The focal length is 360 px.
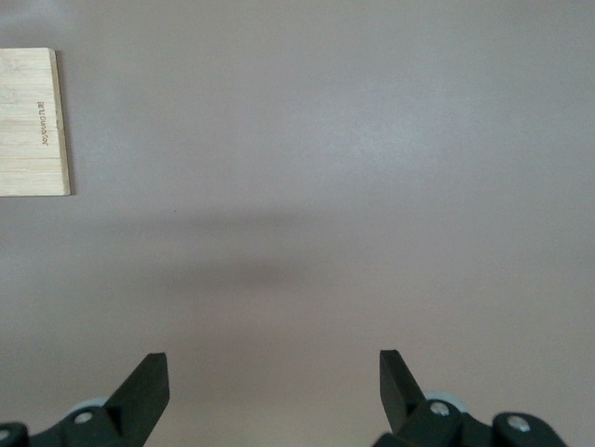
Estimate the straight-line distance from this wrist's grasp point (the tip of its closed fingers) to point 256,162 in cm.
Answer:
46.5

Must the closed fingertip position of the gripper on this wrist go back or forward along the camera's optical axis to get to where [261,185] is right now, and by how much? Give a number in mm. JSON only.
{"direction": "forward", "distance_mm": 436}

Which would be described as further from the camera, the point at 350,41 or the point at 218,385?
the point at 218,385

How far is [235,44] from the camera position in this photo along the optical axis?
56.9 centimetres

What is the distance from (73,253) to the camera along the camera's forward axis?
63.5cm

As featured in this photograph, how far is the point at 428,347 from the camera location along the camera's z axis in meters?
0.627

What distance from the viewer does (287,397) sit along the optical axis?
654 millimetres

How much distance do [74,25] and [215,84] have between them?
0.247 meters

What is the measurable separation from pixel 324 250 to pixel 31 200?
521mm

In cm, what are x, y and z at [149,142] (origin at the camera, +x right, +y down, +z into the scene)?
(-25.2, -13.9, 59.9)

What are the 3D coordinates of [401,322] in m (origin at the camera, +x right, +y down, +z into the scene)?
(0.176, 0.169, 0.623)

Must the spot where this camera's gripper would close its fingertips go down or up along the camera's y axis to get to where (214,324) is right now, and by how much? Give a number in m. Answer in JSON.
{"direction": "down", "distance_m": 0.118}

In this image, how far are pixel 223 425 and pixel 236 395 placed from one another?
68mm

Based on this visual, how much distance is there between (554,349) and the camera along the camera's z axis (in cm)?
61.6

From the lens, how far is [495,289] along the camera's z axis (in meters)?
0.605

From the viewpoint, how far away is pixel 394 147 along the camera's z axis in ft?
1.903

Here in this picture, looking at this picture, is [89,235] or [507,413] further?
[89,235]

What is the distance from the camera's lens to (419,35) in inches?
21.76

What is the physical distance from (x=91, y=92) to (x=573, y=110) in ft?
2.542

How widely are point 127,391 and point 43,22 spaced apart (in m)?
0.699

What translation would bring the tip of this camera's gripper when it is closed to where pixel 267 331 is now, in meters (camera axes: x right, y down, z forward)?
(-0.047, 0.130, 0.474)

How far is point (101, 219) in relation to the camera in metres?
0.623

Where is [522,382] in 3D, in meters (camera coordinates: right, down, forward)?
(0.393, 0.277, 0.627)

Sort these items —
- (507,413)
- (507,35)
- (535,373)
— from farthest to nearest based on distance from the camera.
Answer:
(535,373) → (507,35) → (507,413)

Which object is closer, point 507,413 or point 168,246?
point 507,413

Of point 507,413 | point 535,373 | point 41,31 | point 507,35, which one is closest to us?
point 507,413

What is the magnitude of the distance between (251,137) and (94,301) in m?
0.410
